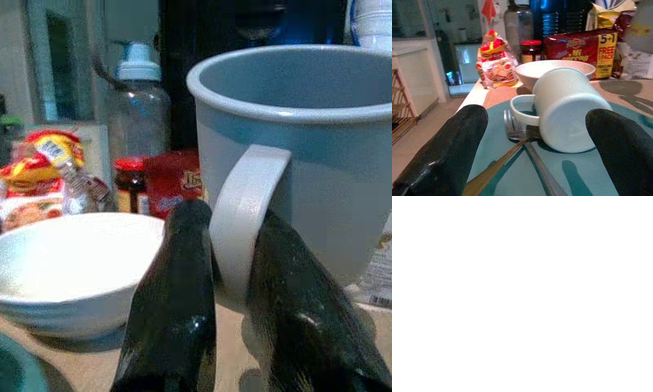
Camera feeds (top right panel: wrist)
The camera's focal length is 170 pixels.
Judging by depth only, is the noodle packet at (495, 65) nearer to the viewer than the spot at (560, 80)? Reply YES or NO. NO.
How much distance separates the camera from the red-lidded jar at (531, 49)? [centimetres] 46.4 cm.
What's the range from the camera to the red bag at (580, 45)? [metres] 0.413 m.
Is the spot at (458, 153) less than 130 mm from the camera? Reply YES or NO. YES.
